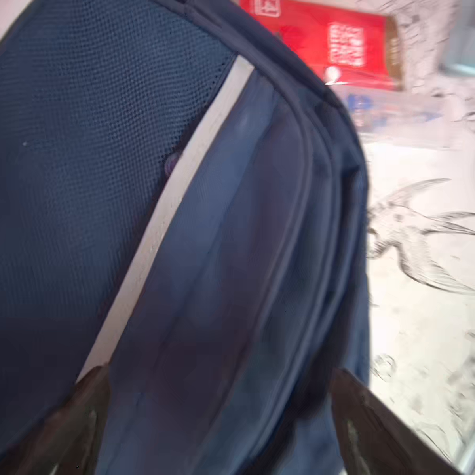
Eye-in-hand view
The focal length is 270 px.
To be in line with the red packet, the fingertips should slide 122 millimeters to the right.
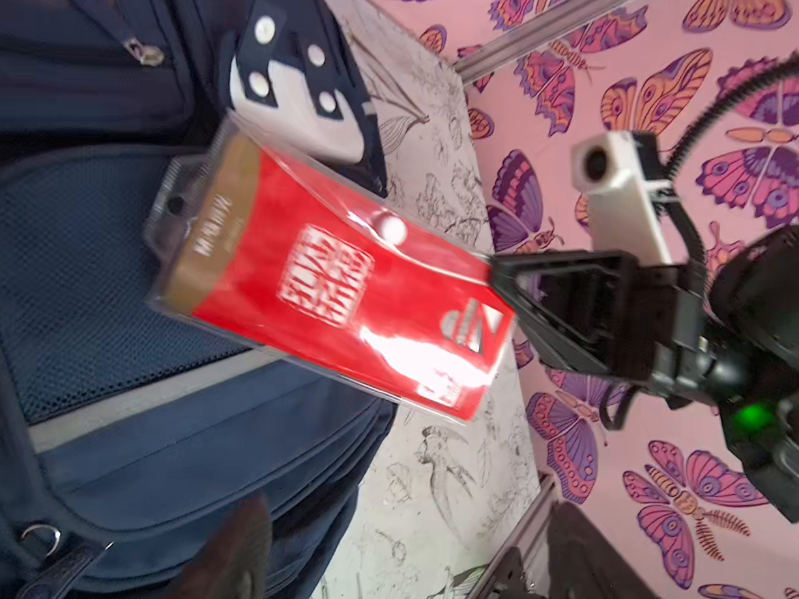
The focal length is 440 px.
To be in line with the bag @ (43, 436), the fingertips should slide 127 millimeters to the left.
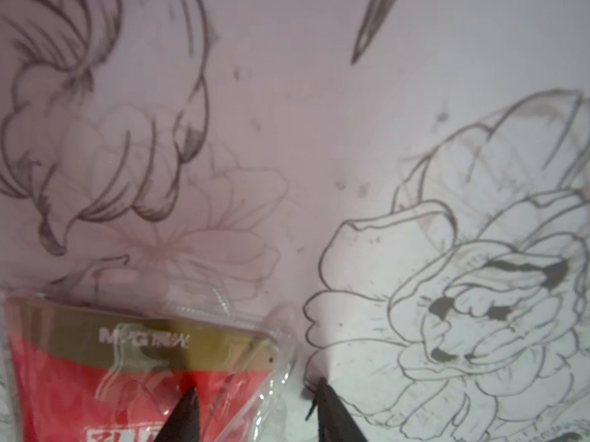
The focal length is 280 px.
To be in line with the slick-looking red packet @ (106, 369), the fingertips should slide 42 millimeters to the left.
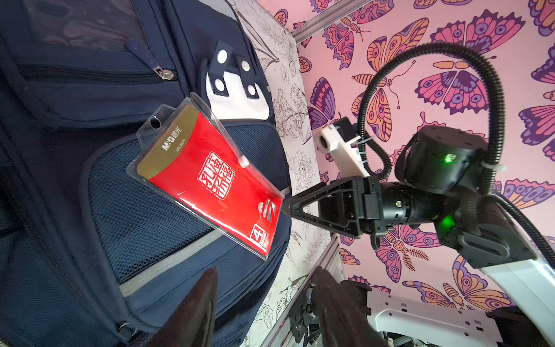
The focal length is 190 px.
To be in line with the bag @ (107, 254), the fingertips should slide 104 millimeters to the left.
